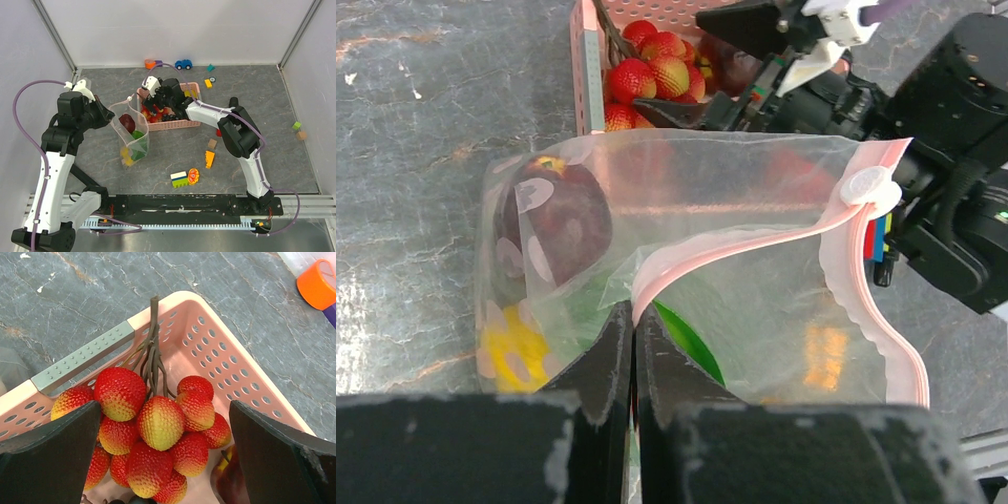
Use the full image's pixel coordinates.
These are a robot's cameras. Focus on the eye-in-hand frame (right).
Which of point <459, 97> and point <999, 370> is at the front, depth-wise?
=> point <459, 97>
Of point <788, 28> and point <457, 272>, which one is farther from the camera?
=> point <457, 272>
what's the real distance point <997, 236> to point <955, 332>
Give it in millimetres.
=> 506
